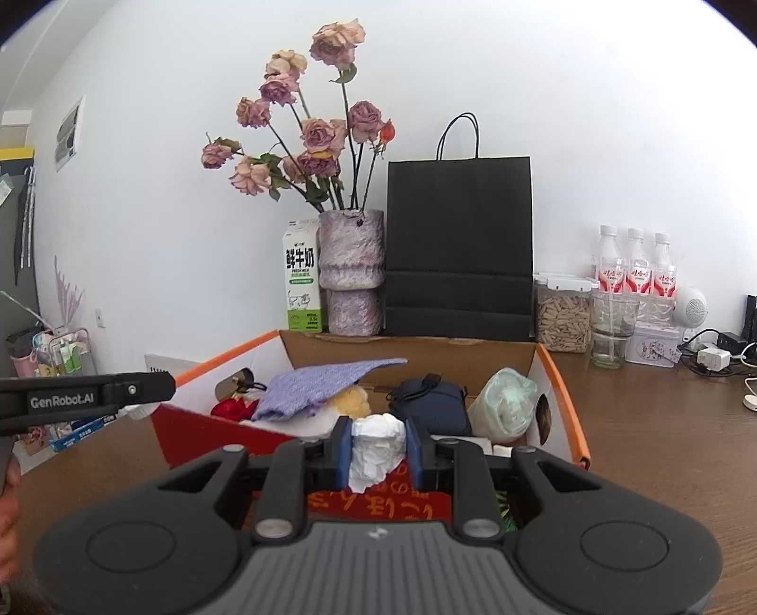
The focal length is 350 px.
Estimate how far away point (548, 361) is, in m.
0.305
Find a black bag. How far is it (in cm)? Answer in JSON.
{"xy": [458, 218], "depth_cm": 54.8}
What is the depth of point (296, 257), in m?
0.679
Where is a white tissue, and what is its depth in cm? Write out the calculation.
Location: (377, 434)
Opposite edges: (375, 484), (380, 414)
Span in the image = √((380 − 375)² + (484 − 414)²) = 70 px
Real span ≈ 2.8 cm
Distance from the camera = focal length × real span ÷ span in the image = 350 × 2.8 ÷ 70 = 14.0 cm
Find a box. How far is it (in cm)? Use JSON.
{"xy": [188, 434], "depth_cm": 23.7}
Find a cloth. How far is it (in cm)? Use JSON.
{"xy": [293, 391], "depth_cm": 27.8}
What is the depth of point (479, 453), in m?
0.087
